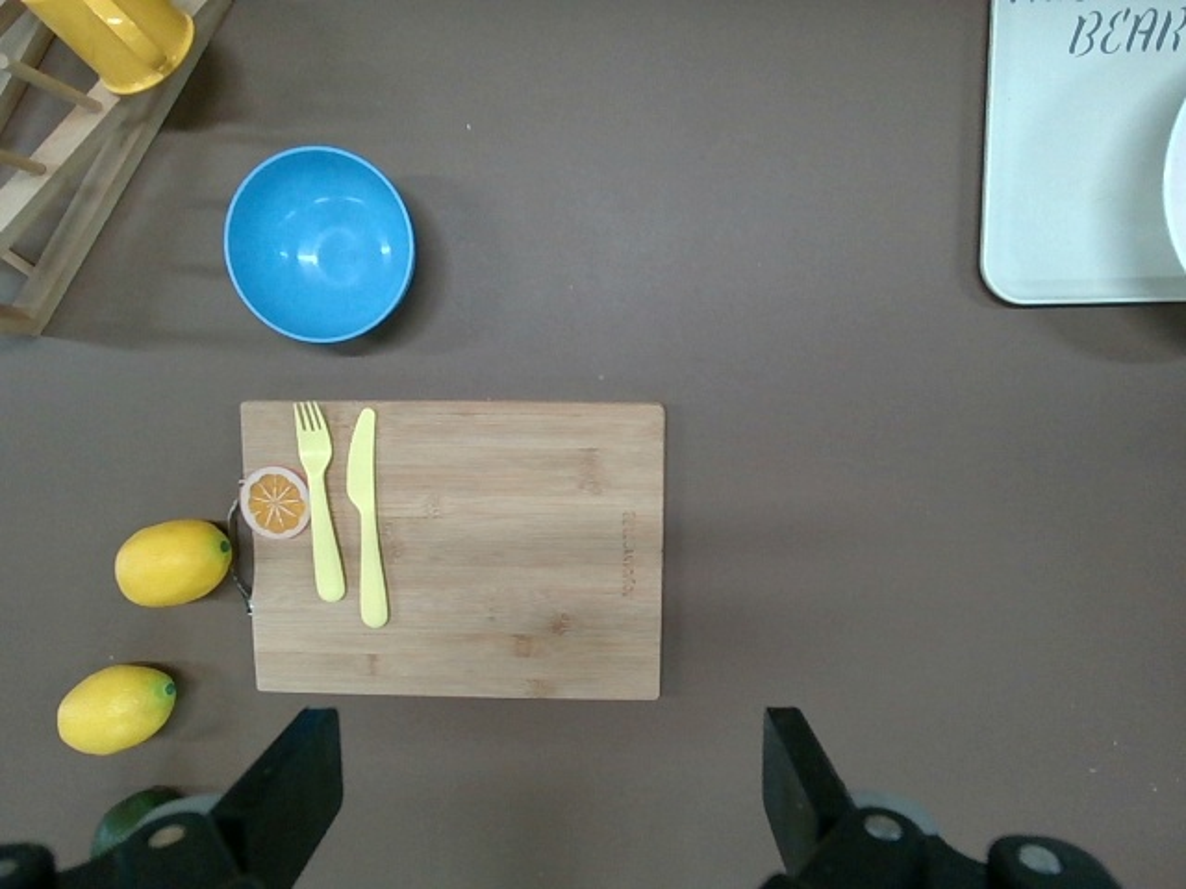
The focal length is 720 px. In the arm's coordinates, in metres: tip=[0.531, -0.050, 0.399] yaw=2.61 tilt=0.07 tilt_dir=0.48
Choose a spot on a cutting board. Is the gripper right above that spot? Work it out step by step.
Cutting board: pixel (519, 558)
Going straight down, the gripper lands at: (606, 455)
Error right in the image ~ -0.070 m
Error up in the image ~ -0.081 m
Image right, in the arm's axes = (cos(yaw), sin(yaw)) = (cos(2.61), sin(2.61)) = (-0.862, 0.507)
Image up, in the arm's axes = (-sin(yaw), cos(yaw)) = (-0.507, -0.862)
Move = error right * image right + error up * image up = -0.070 * (-0.862, 0.507) + (-0.081) * (-0.507, -0.862) = (0.101, 0.034) m
Goal = tip + move = (0.531, -0.050) + (0.101, 0.034) = (0.632, -0.016) m
Distance to move = sqrt(0.101**2 + 0.034**2) = 0.107 m
Lined up (within 0.02 m)? 0.107 >= 0.02, so no
